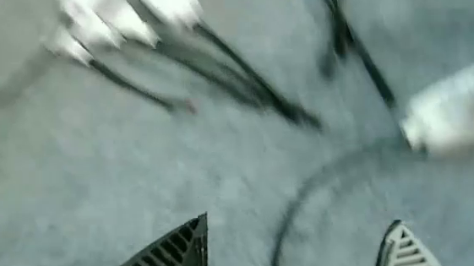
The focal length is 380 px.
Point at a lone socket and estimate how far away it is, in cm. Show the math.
Position in the image: (454, 116)
Edge pixels: (441, 79), (473, 144)
Apparent size = √((473 − 441)² + (144 − 79)²) = 72 px
True size ≈ 3.9 cm
Depth = focal length × true size / apparent size = 380 × 3.9 / 72 = 20.6 cm
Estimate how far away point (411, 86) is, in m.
0.212
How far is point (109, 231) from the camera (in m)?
0.243
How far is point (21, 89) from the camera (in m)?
0.288
